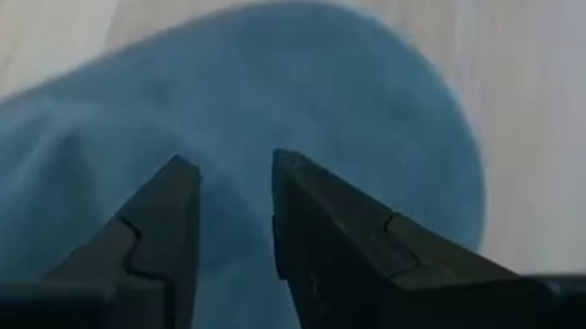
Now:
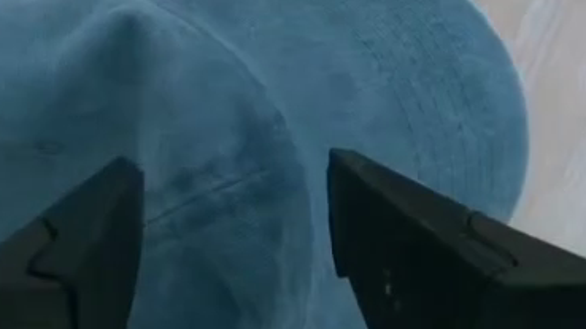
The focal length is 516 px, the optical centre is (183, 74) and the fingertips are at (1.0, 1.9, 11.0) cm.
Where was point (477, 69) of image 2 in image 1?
[403, 91]
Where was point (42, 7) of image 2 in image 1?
out of view
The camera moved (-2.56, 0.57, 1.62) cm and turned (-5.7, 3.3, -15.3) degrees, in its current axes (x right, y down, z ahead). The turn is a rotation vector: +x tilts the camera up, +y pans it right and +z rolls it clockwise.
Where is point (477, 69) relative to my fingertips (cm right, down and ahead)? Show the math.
In image 1: (403, 91)
Lens distortion: small
Without the rotation = (403, 91) rotated by (5.7, -3.3, 15.3) degrees = (363, 93)
Parallax in x = 363 - 477 = -114 px
Pixels from centre = 363 - 183 = 180 px
Depth = (focal length · move right - pixels from centre · move ahead) / parallax = (516 · (-2.56) - 180 · 1.62) / (-114) = (-1320.96 - 291.6) / (-114) = -1612.56 / (-114) = 14.1 cm
Right of the camera = (x - centre x) · depth / focal length = (477 - 183) · 14.1 / 516 = 8.0 cm
Down from the camera = (y - centre y) · depth / focal length = (69 - 74) · 14.1 / 516 = -0.1 cm
Offset = (right, down, depth) - fingertips = (8.0, -0.1, 14.1) - (1.0, 1.9, 11.0) = (7.0, -2.0, 3.1) cm
Would the fingertips close on that exact spot? no
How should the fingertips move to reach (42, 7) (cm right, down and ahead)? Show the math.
In image 1: out of view, so can't triangulate
Depth ≈ 12.7 cm
Right of the camera = (x - centre x) · depth / focal length = (42 - 183) · 12.7 / 516 = -3.5 cm
Down from the camera = (y - centre y) · depth / focal length = (7 - 74) · 12.7 / 516 = -1.6 cm
Offset = (right, down, depth) - fingertips = (-3.5, -1.6, 12.7) - (1.0, 1.9, 11.0) = (-4.5, -3.5, 1.7) cm
Would the fingertips close on that exact spot? no
